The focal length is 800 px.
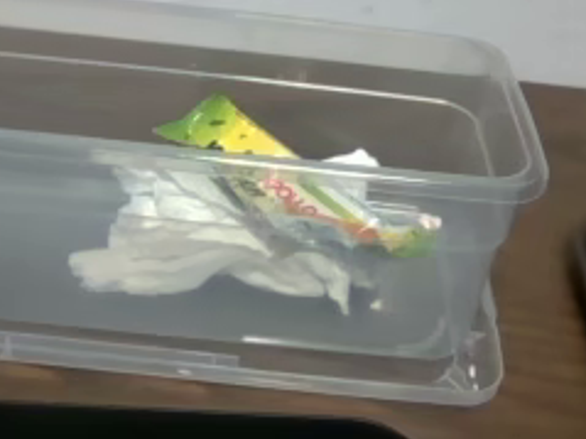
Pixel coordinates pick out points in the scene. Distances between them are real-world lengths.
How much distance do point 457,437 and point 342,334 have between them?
2.48 inches

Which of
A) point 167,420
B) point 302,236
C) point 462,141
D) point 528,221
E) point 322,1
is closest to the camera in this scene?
point 167,420

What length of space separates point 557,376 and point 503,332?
3.3cm

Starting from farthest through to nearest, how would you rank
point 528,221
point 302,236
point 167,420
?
point 528,221 > point 302,236 > point 167,420

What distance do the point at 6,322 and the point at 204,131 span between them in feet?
0.404

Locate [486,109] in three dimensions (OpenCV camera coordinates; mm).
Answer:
(88, -50, 357)

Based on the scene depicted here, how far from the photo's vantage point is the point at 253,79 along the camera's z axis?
39.2 centimetres

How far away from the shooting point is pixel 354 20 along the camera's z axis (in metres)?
0.602

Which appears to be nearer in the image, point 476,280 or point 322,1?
point 476,280

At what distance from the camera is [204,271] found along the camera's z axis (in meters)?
0.327

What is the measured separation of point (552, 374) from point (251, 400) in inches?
5.24

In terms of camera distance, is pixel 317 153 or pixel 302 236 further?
pixel 317 153

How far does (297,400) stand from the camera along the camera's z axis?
0.323m

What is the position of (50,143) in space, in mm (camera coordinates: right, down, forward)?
(-85, -27, 282)

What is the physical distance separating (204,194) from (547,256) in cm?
21.0

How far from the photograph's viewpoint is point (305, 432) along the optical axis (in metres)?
0.265

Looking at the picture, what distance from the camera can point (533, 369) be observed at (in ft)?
1.148

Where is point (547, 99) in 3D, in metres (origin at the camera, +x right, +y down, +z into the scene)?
(0.193, -0.091, 0.592)

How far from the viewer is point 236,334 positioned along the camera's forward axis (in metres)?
0.342

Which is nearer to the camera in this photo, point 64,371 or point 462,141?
point 64,371

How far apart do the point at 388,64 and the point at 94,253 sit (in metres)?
0.161

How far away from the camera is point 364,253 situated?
314mm

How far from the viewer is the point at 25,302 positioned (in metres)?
0.339
